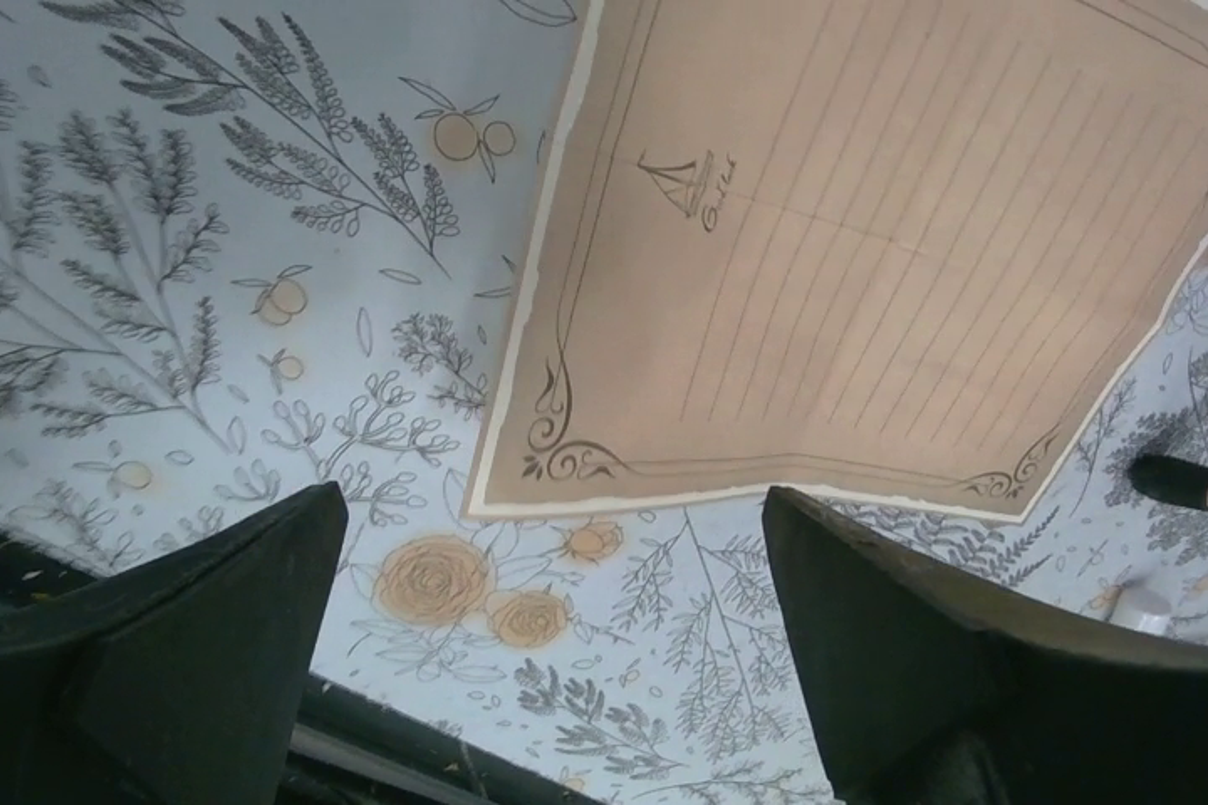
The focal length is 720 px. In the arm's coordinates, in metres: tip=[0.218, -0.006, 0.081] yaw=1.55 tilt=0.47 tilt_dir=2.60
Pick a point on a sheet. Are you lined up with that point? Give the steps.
Sheet: pixel (885, 200)
Spot straight below the gripper: (516, 423)
Offset right in the image ≈ 0.119 m
Offset up in the image ≈ 0.044 m
Image right, in the arm's axes = (cos(yaw), sin(yaw)) = (cos(1.55), sin(1.55)) = (0.021, 1.000)
Image up, in the arm's axes = (-sin(yaw), cos(yaw)) = (-1.000, 0.021)
Move = offset right * image right + offset up * image up = 0.119 * (0.021, 1.000) + 0.044 * (-1.000, 0.021) = (-0.042, 0.120) m
Goal = tip + move = (0.218, -0.006) + (-0.042, 0.120) = (0.176, 0.114) m
Distance to move = sqrt((-0.042)^2 + 0.120^2) = 0.127 m
Lined up (within 0.02 m)? 0.127 >= 0.02, so no
